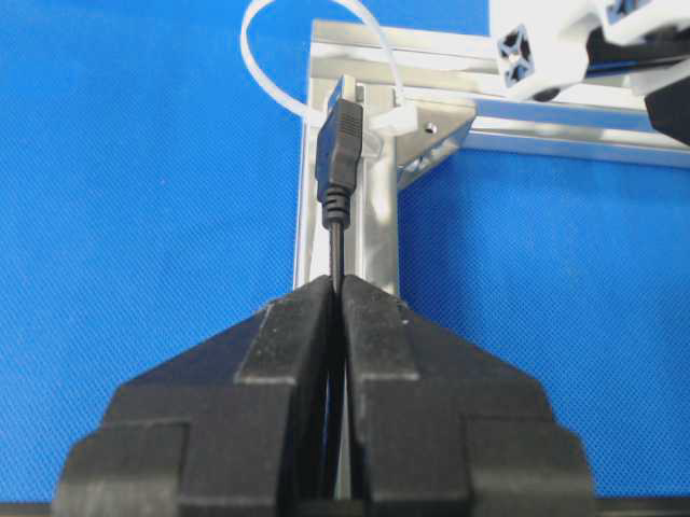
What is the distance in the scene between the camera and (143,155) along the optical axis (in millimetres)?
242

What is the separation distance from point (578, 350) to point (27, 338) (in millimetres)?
171

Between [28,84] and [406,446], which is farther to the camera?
[28,84]

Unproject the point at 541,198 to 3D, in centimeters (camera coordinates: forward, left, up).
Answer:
(25.5, -7.3, 2.5)

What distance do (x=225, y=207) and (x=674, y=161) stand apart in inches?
6.60

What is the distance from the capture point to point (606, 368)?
225 mm

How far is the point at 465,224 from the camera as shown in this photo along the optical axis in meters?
0.245

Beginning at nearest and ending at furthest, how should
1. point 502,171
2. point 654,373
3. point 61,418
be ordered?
1. point 61,418
2. point 654,373
3. point 502,171

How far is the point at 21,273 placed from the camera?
216 mm

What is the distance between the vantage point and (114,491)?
0.066 m

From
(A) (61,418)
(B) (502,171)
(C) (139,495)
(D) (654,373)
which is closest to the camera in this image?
(C) (139,495)

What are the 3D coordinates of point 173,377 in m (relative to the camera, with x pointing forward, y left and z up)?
(0.090, 0.022, -0.014)

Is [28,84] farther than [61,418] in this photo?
Yes

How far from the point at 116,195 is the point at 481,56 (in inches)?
5.29

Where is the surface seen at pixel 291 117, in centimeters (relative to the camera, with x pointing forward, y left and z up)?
(25.8, 1.8, 5.5)

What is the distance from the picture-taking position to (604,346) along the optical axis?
0.752 feet

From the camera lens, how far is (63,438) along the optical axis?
19.4 centimetres

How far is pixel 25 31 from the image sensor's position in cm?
26.2

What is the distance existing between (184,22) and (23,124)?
0.246ft

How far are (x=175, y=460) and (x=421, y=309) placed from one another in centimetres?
16.2

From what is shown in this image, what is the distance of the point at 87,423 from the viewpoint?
19.7cm

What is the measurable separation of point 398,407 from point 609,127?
20.4 centimetres

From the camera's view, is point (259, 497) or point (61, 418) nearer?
point (259, 497)
